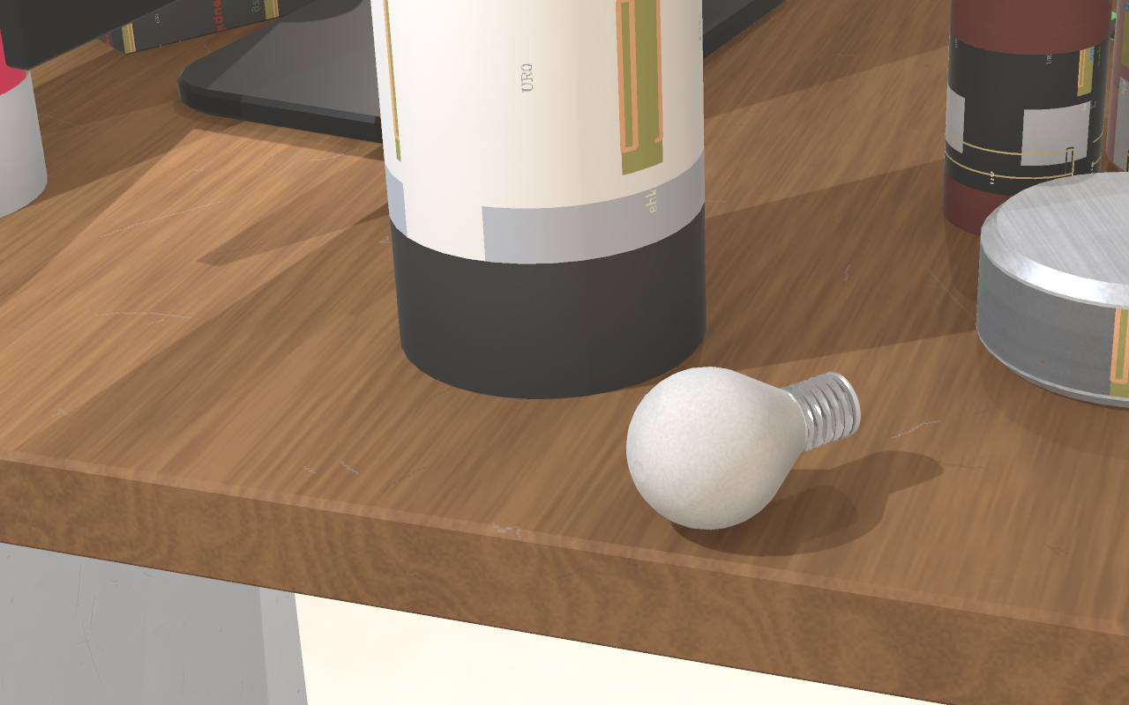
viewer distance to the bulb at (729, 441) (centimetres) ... 48.7
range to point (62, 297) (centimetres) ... 64.4
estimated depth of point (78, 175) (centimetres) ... 73.3
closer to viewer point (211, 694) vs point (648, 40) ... point (648, 40)
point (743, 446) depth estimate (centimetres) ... 48.8
